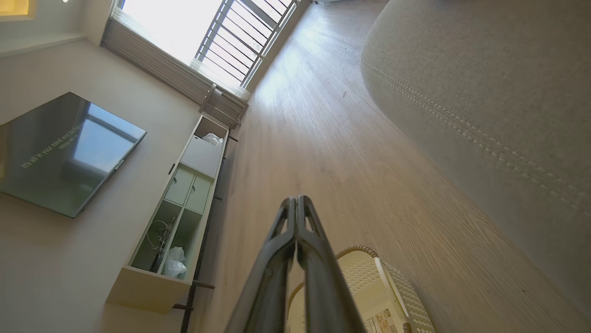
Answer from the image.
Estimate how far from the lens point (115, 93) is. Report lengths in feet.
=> 8 feet, roughly.
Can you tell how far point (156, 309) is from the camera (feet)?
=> Its depth is about 4 feet.
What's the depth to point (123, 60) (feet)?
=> The depth is 10 feet.
